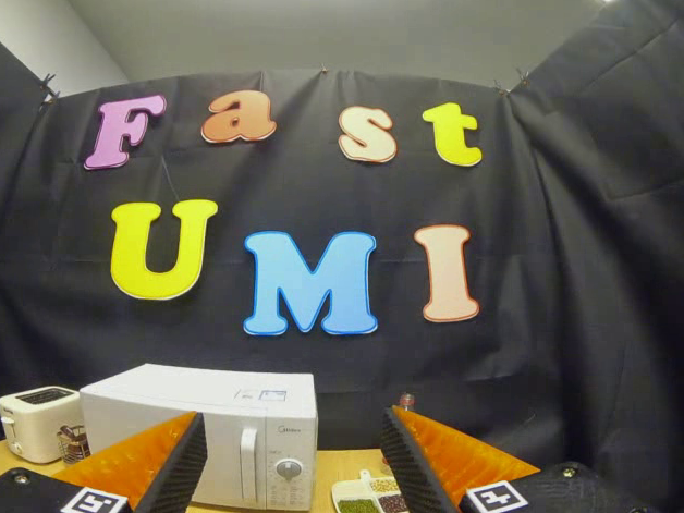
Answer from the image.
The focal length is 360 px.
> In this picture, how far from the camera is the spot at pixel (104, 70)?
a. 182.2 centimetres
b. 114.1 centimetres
a
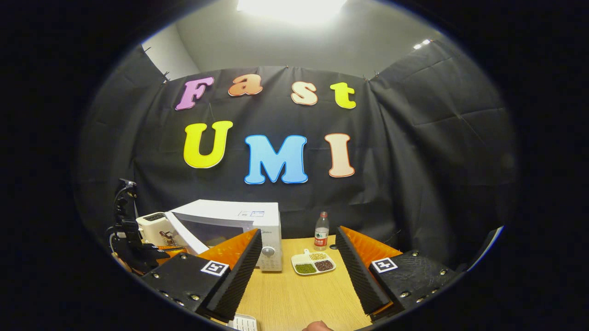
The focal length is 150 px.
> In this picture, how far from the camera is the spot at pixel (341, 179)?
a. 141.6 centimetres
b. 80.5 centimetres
b
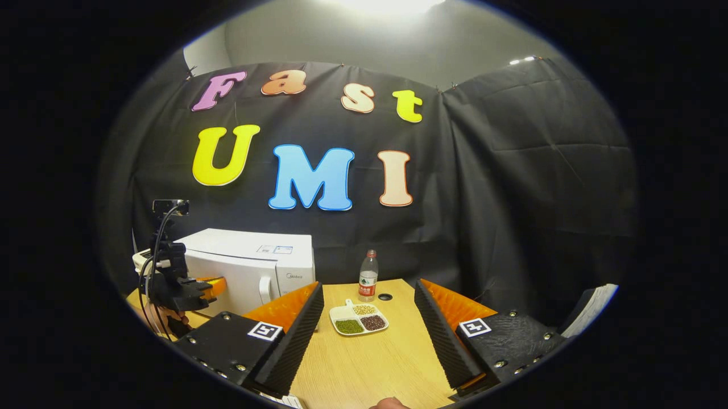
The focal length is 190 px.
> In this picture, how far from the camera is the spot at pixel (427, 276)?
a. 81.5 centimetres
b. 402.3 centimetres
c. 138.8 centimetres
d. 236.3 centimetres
a
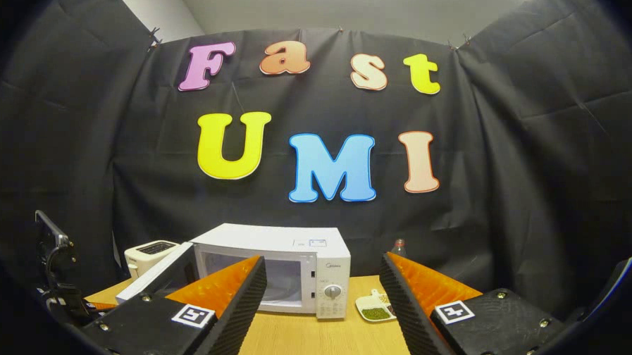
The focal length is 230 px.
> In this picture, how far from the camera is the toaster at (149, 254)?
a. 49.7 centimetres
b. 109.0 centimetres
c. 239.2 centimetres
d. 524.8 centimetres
a
